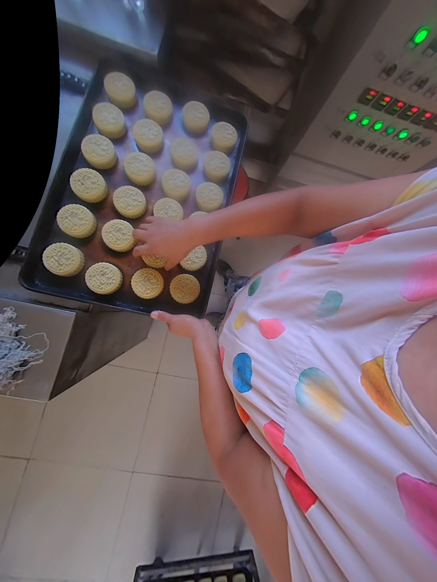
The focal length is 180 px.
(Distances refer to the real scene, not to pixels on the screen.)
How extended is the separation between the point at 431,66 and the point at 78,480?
2.429 meters

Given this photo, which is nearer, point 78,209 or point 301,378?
point 301,378

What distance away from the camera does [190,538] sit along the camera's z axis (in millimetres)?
1116

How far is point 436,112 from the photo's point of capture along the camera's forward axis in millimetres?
685

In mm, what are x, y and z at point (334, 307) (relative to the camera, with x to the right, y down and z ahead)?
(127, 18, 201)

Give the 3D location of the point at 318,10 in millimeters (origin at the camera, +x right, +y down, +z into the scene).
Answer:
(310, -873, 574)

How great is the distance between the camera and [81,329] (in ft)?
1.341

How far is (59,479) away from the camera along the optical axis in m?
1.085

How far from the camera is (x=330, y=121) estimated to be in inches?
30.64

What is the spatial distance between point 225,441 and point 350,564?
0.635 feet

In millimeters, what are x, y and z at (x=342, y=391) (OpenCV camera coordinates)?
(103, 84, 154)

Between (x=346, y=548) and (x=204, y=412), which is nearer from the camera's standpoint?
(x=346, y=548)

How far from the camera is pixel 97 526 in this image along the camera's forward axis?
3.343 ft

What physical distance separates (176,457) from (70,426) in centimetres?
71.4

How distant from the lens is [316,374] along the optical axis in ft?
0.571

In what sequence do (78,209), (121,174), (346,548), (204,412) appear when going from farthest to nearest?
1. (121,174)
2. (78,209)
3. (204,412)
4. (346,548)

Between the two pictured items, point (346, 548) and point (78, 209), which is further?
point (78, 209)

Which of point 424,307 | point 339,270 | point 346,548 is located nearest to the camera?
point 346,548

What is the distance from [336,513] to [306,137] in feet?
3.878

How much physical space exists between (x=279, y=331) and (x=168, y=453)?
4.778 feet

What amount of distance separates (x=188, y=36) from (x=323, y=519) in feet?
3.516

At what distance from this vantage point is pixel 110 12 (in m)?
0.439

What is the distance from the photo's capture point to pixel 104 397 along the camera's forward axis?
1317 millimetres
